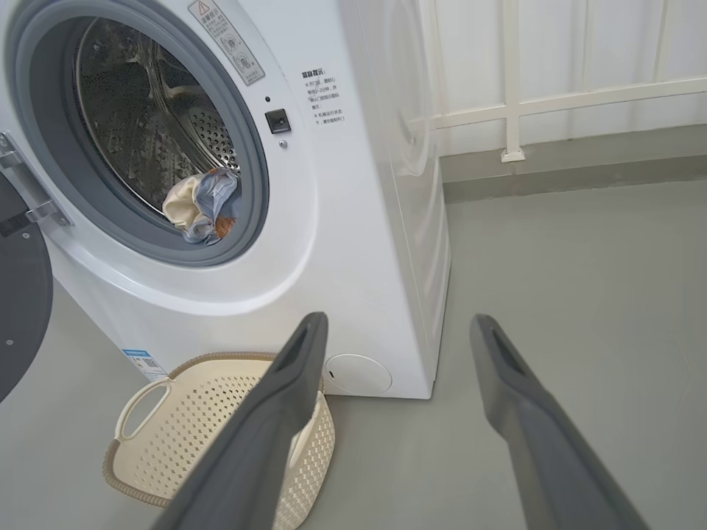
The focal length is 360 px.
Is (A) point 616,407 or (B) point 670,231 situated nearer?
(A) point 616,407

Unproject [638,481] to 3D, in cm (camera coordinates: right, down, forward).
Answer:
(32.5, 24.8, 37.1)

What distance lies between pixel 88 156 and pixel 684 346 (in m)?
0.898

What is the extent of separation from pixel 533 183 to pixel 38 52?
3.191ft

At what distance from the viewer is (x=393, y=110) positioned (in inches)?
15.52

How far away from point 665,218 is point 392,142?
754mm

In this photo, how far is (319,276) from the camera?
0.436 metres

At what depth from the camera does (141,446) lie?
0.527 m

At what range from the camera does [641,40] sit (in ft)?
2.583

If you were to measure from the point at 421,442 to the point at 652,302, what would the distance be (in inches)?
18.38

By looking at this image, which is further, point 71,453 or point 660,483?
point 71,453

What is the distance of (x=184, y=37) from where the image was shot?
33.2cm

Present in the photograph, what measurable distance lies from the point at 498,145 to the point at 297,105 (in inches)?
33.94

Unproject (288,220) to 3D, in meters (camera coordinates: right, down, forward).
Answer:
(-0.074, -0.052, 0.423)

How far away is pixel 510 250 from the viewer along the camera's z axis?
792mm

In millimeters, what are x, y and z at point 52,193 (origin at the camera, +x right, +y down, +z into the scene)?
(-404, -97, 508)

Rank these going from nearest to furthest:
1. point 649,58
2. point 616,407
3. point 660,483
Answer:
point 660,483 → point 616,407 → point 649,58

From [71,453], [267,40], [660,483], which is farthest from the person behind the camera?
[71,453]

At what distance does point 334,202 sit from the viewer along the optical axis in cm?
37.0

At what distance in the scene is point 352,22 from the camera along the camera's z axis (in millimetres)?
291

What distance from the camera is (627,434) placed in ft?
1.358

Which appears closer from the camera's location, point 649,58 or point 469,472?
point 469,472

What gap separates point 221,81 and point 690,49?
109.7 cm
